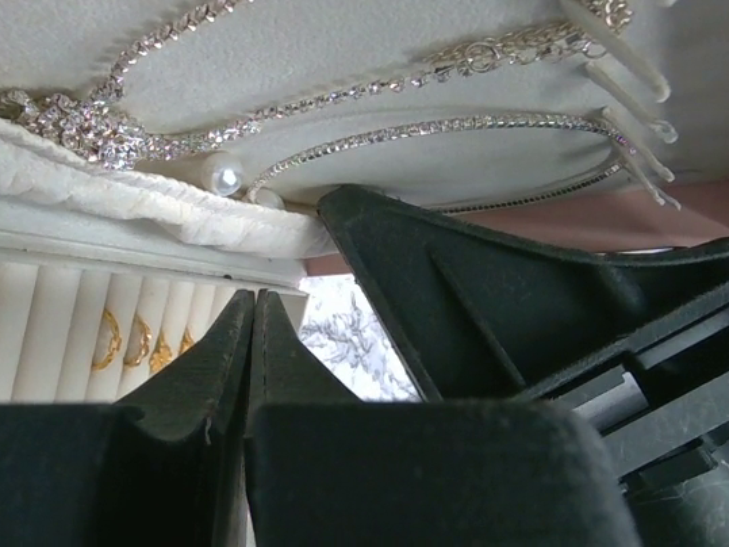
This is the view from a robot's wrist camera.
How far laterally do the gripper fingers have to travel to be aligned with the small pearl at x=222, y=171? Left: 9 mm
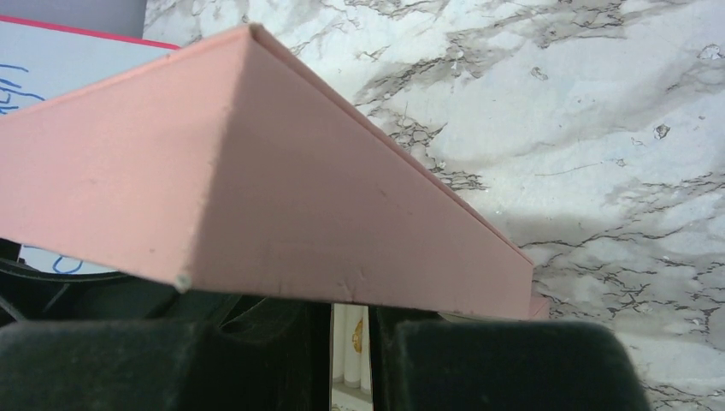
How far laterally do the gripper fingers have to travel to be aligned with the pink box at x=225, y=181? Left: 13 mm
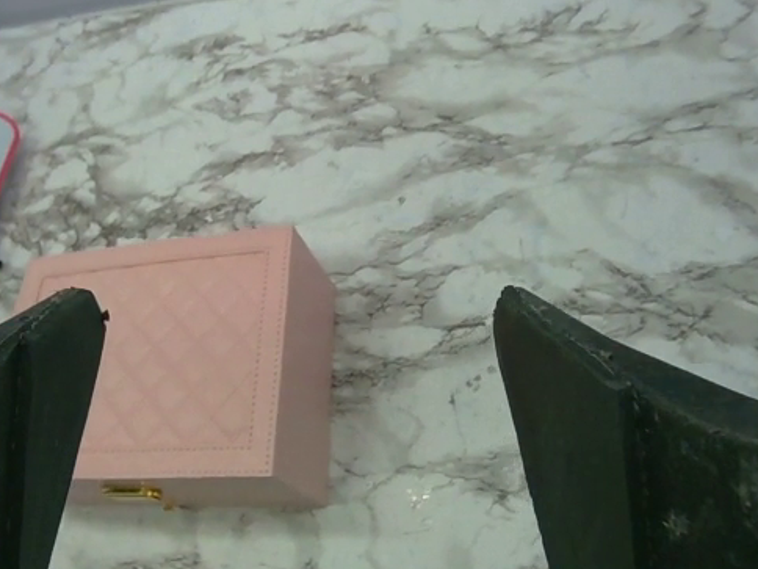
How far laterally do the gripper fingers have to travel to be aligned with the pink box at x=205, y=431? Left: 65 mm
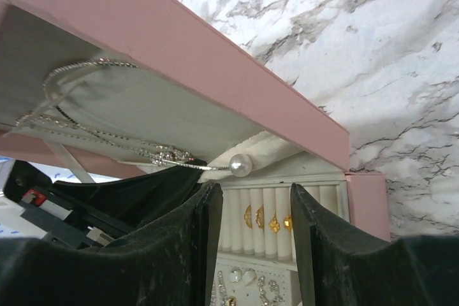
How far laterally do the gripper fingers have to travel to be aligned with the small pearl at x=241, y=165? Left: 10 mm
